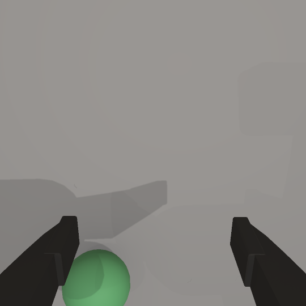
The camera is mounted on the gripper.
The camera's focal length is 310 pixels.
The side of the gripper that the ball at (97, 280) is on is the left.
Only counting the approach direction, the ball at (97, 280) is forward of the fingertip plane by 0.6 inches.
